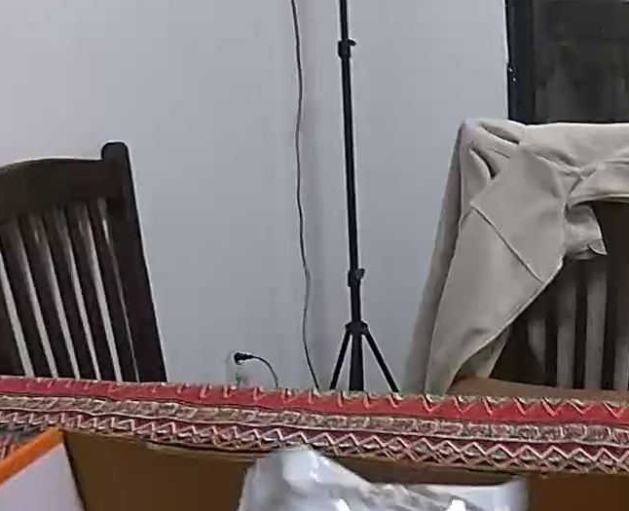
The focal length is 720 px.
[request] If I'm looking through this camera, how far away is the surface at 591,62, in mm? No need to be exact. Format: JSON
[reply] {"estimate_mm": 1858}
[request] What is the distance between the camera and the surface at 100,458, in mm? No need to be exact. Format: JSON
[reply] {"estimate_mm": 358}
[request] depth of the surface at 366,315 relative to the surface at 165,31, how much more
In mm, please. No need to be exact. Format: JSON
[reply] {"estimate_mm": 506}
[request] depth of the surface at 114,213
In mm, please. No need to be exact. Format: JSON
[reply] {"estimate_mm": 1133}
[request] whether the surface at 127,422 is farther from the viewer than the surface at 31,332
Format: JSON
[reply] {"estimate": false}
